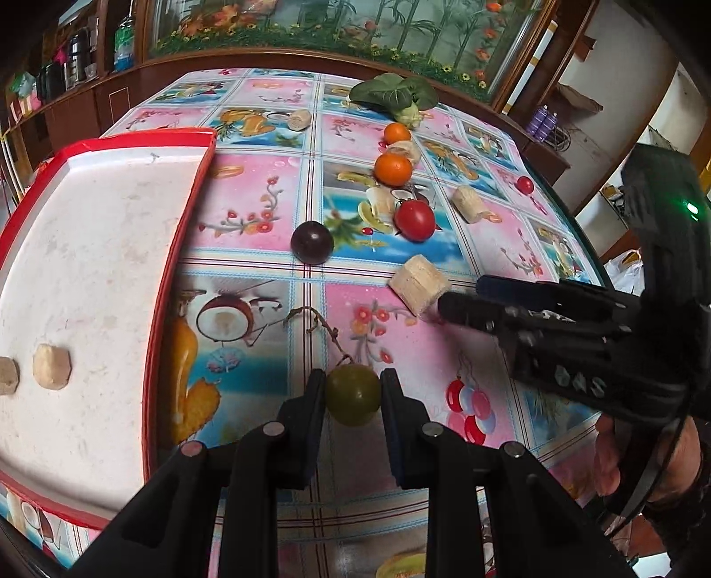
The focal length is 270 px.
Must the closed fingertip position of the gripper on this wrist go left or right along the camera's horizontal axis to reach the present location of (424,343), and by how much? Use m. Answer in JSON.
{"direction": "right", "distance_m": 0.046}

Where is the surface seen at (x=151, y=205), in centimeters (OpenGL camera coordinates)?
(-15.3, 7.7, -15.8)

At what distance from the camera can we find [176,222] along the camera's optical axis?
159 millimetres

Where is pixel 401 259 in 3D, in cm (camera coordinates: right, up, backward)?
(3.6, 3.4, -19.7)

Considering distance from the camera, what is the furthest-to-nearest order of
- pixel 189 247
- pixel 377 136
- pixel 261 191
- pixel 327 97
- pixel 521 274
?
pixel 327 97 > pixel 377 136 > pixel 521 274 > pixel 261 191 > pixel 189 247

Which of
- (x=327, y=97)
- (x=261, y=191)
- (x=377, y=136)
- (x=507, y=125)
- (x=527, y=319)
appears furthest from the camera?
(x=507, y=125)

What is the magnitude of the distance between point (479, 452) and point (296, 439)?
0.188ft

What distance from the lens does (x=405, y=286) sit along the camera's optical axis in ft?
0.549

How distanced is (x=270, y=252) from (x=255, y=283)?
0.026m

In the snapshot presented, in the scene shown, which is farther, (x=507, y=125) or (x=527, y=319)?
(x=507, y=125)

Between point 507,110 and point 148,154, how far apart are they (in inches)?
68.75

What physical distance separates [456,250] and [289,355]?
16.6 cm

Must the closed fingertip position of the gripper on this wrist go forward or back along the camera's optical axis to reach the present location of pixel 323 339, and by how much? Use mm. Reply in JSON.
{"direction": "forward", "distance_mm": 18}

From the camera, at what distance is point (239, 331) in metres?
0.138

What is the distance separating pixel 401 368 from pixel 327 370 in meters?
0.042

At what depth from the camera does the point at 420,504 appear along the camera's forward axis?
11.1cm

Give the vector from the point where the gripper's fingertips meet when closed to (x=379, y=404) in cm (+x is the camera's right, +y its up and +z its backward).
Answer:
(1.2, -0.6, 2.1)

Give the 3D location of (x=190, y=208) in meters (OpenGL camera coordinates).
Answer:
(-0.103, 0.062, -0.145)

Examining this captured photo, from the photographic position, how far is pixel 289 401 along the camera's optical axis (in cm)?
9.5

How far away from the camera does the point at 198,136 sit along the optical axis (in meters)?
0.183

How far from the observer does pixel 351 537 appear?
96 mm

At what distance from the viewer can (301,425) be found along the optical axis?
0.082 m

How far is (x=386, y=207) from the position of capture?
0.225 meters

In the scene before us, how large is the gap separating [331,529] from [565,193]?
6.145 feet

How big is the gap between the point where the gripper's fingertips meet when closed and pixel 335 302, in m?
0.050

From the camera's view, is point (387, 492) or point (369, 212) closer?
point (387, 492)
